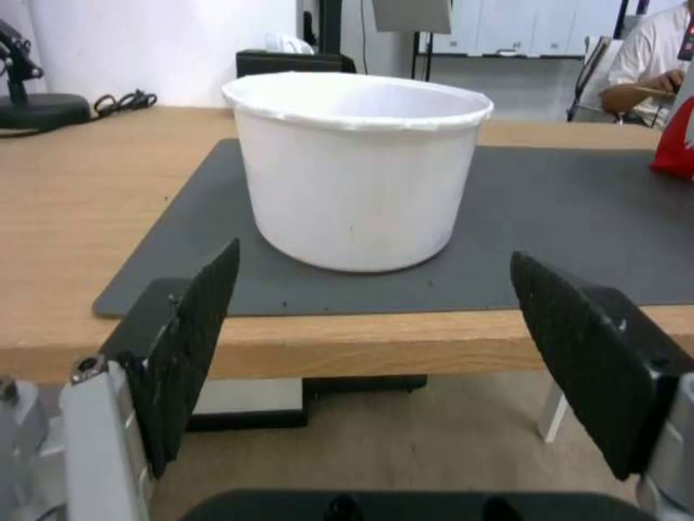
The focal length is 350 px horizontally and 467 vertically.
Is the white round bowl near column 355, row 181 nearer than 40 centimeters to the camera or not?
Yes
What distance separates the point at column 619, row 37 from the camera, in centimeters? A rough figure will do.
Roughly 282 centimeters.
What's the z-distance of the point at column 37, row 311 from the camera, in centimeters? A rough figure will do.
About 23 centimeters from the camera.
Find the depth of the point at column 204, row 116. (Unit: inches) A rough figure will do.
Around 28 inches.
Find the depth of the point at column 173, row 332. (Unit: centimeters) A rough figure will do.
About 9 centimeters from the camera.
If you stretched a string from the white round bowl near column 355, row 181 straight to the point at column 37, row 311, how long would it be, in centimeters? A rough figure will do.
Best guess: 23 centimeters.
